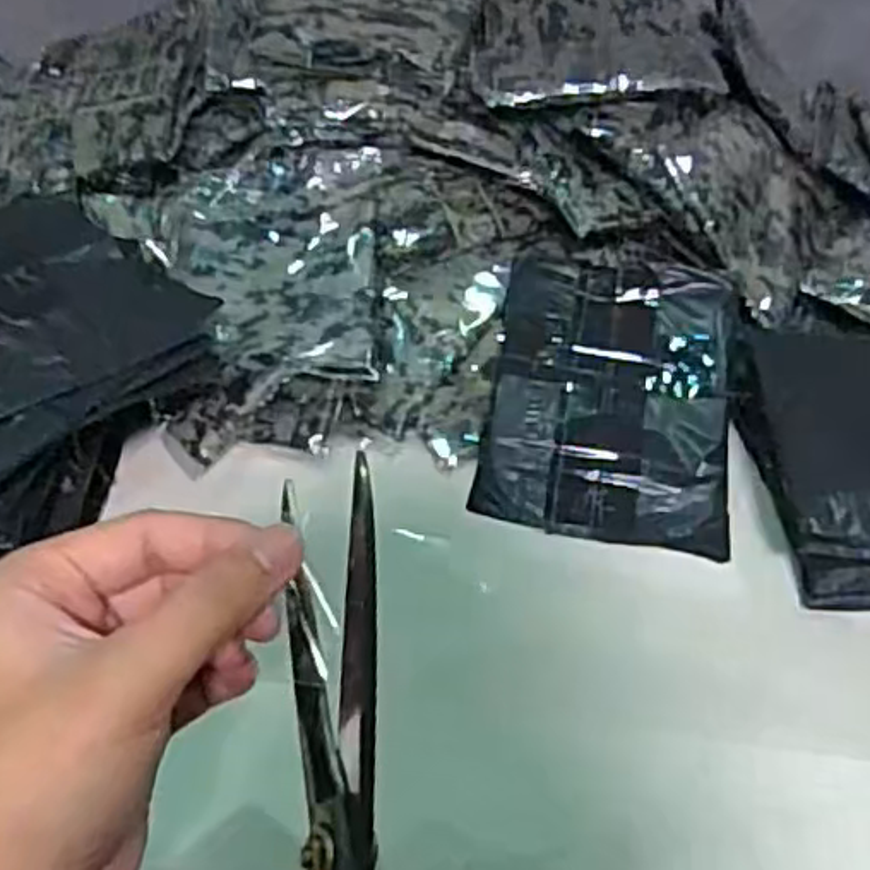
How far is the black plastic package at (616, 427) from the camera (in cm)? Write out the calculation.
Edge pixels: (604, 266), (604, 543)
True size: about 15.3 cm
Size in the image = 543 - 266 = 277 px
Focal length: about 1010 px
Depth = focal length * true size / size in the image = 1010 * 15.3 / 277 = 55.8 cm
